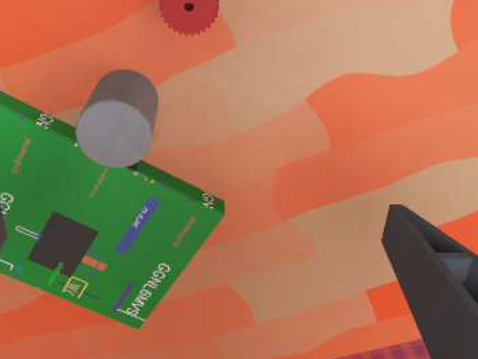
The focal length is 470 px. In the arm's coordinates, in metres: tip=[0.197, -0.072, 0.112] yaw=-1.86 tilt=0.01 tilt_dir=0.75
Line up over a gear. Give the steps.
Gear: at (188, 12)
Spot straight below the gripper: (197, 23)
Offset right in the picture ≈ -0.006 m
Offset up in the picture ≈ 0.007 m
Picture right, in the arm's axes = (cos(yaw), sin(yaw)) = (cos(-1.86), sin(-1.86)) = (-0.285, -0.958)
Picture up, in the arm's axes = (-sin(yaw), cos(yaw)) = (0.958, -0.285)
Move = offset right · picture right + offset up · picture up = -0.006 · (-0.285, -0.958) + 0.007 · (0.958, -0.285) = (0.008, 0.004) m
New position = tip + move = (0.197, -0.072) + (0.008, 0.004) = (0.205, -0.068) m
Distance to move = √(0.008² + 0.004²) = 0.009 m
Lined up before the move (within 0.02 m)? 0.009 < 0.02, so yes
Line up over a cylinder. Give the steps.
Cylinder: at (118, 120)
Spot straight below the gripper: (197, 23)
Offset right in the picture ≈ -0.050 m
Offset up in the picture ≈ -0.053 m
Picture right, in the arm's axes = (cos(yaw), sin(yaw)) = (cos(-1.86), sin(-1.86)) = (-0.285, -0.958)
Picture up, in the arm's axes = (-sin(yaw), cos(yaw)) = (0.958, -0.285)
Move = offset right · picture right + offset up · picture up = -0.050 · (-0.285, -0.958) + (-0.053) · (0.958, -0.285) = (-0.037, 0.063) m
New position = tip + move = (0.197, -0.072) + (-0.037, 0.063) = (0.160, -0.009) m
Distance to move = √((-0.037)² + 0.063²) = 0.073 m
Lined up before the move (within 0.02 m)? 0.073 ≥ 0.02, so no
